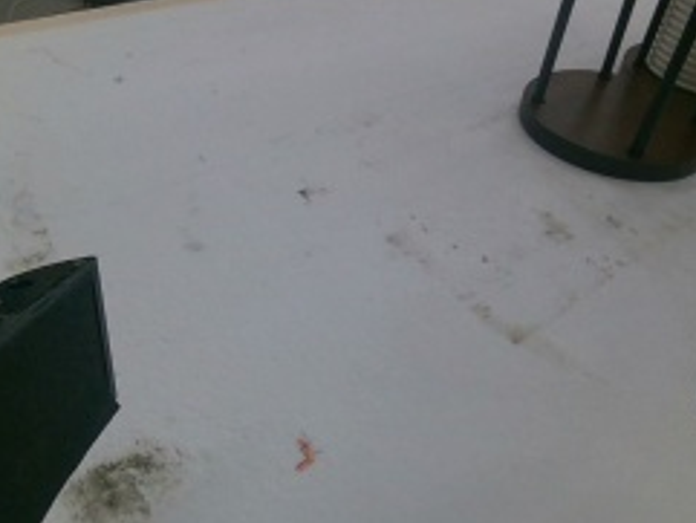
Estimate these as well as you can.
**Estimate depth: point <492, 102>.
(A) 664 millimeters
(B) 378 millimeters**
(B) 378 millimeters

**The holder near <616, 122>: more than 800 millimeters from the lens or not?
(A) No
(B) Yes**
(A) No

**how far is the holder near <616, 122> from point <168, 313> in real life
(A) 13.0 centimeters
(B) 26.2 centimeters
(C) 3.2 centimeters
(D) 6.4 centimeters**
(B) 26.2 centimeters

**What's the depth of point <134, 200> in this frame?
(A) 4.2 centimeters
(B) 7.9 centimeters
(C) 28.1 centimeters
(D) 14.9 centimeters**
(C) 28.1 centimeters

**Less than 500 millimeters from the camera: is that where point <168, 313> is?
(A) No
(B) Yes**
(B) Yes

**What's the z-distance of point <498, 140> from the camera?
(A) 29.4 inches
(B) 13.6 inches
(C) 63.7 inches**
(B) 13.6 inches

